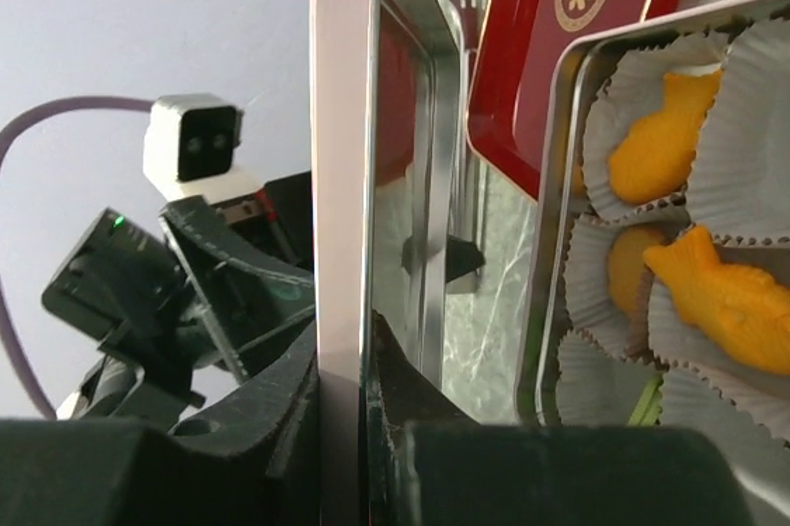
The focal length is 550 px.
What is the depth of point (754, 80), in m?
0.175
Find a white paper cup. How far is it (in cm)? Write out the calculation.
Position in the image: (747, 191)
Edges: (747, 30), (747, 244)
Apparent size = 244 - 30 = 214 px
Physical size ≈ 6.9 cm
Depth = focal length * physical size / apparent size = 550 * 6.9 / 214 = 17.7 cm
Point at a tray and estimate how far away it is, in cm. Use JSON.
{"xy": [588, 62], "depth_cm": 23.3}
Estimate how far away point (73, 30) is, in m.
0.620
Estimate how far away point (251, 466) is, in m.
0.043
